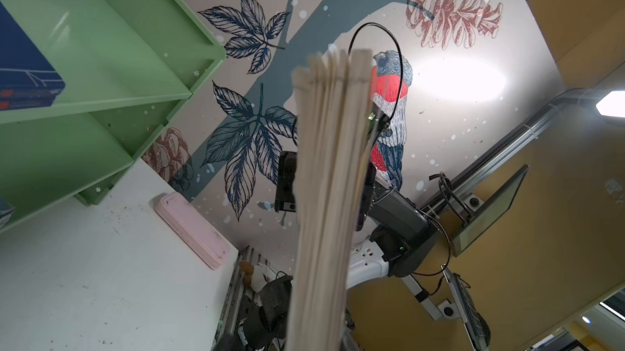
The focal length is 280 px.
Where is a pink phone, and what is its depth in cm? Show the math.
Pixel: (179, 214)
Endpoints: (163, 197), (224, 260)
Span in pixels = sqrt((224 - 163)**2 + (260 - 197)**2) = 88 px
Actual span ~ 20.0 cm
Depth = focal length * actual span / span in pixels = 280 * 20.0 / 88 = 63.6 cm
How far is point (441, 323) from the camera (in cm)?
104.1
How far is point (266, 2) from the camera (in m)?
0.681
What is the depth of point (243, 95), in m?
0.746
